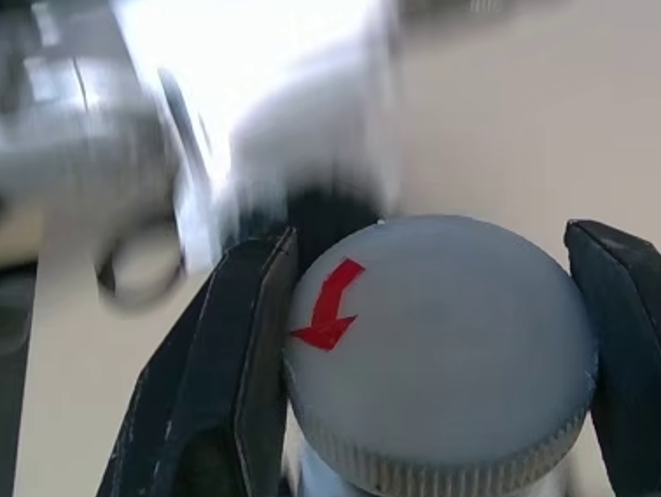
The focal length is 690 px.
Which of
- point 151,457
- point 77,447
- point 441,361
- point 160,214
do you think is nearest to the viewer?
point 151,457

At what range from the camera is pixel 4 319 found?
1.369 m

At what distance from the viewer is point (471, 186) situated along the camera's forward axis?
0.460 meters

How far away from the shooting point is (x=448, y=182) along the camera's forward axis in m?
0.465

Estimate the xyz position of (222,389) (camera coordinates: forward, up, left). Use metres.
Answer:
(0.087, -0.017, 0.013)

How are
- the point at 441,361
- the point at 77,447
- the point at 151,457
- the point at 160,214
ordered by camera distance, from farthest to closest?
the point at 160,214 > the point at 77,447 > the point at 441,361 > the point at 151,457

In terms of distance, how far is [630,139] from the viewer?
0.476 m

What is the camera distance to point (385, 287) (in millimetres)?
113

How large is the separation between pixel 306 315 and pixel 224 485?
0.034 meters

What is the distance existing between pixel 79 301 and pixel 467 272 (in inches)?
13.75

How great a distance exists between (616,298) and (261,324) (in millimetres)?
53

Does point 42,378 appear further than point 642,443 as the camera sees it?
Yes

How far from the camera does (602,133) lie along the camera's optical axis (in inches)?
19.04

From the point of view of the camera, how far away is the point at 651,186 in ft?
1.449

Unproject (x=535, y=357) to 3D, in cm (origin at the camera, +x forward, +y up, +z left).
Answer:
(10.2, -1.6, -3.1)

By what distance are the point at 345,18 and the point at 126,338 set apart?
30.1 cm

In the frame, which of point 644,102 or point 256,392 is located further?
point 644,102

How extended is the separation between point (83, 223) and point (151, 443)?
0.410 meters

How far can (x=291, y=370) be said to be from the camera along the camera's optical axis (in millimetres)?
107

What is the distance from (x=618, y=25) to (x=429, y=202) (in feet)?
0.945

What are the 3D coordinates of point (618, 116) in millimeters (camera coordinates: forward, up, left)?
(495, 99, -215)

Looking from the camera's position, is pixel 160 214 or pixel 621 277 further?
pixel 160 214

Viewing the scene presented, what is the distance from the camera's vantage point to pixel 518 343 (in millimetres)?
104
